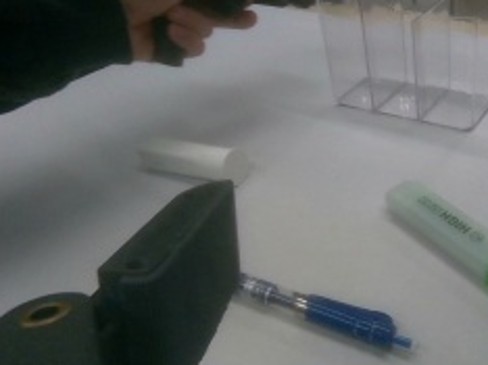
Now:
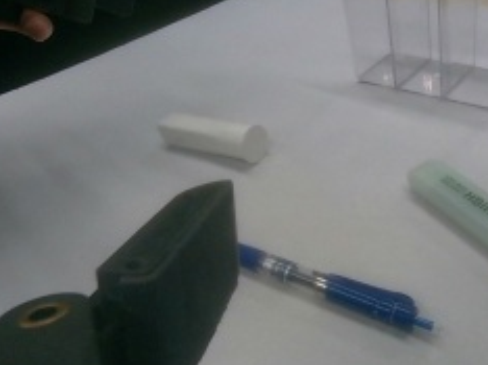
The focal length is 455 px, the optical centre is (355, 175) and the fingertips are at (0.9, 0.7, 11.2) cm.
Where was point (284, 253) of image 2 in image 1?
[265, 275]
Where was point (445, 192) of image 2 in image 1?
[421, 212]
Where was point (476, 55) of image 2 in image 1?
[450, 78]
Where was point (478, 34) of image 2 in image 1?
[452, 58]
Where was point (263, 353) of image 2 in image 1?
out of view
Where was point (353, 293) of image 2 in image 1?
[333, 313]
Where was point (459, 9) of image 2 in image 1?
[433, 34]
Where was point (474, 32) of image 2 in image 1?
[448, 56]
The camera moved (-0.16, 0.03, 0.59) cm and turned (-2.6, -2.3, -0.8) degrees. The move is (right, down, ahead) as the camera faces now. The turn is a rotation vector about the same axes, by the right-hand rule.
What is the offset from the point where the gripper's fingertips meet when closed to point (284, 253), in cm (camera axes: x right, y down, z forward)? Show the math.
In image 1: (265, 275)
Lens distortion: small
Corrected for the turn = (265, 275) rotated by (2.6, 2.3, 0.8) degrees = (283, 252)
Parallax in x = 283 - 284 = -1 px, too small to triangulate
Estimated depth: about 24.6 cm
Right of the camera = (x - centre x) * depth / focal length = (284 - 355) * 24.6 / 455 = -3.8 cm
Down from the camera = (y - centre y) * depth / focal length = (253 - 175) * 24.6 / 455 = 4.2 cm
Offset = (right, down, depth) - fingertips = (-3.8, 4.2, 24.6) - (0.9, 0.7, 11.2) = (-4.7, 3.5, 13.4) cm
If I closed now, would that point be between the fingertips? no
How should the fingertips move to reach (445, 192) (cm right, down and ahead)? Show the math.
In image 1: (421, 212)
Lens distortion: small
Corrected for the turn = (421, 212) rotated by (2.6, 2.3, 0.8) degrees = (439, 193)
Parallax in x = 439 - 445 = -6 px, too small to triangulate
Estimated depth: about 24.6 cm
Right of the camera = (x - centre x) * depth / focal length = (445 - 355) * 24.6 / 455 = 4.9 cm
Down from the camera = (y - centre y) * depth / focal length = (192 - 175) * 24.6 / 455 = 0.9 cm
Offset = (right, down, depth) - fingertips = (4.9, 0.9, 24.6) - (0.9, 0.7, 11.2) = (4.0, 0.2, 13.4) cm
If I closed now, would that point be between the fingertips? no
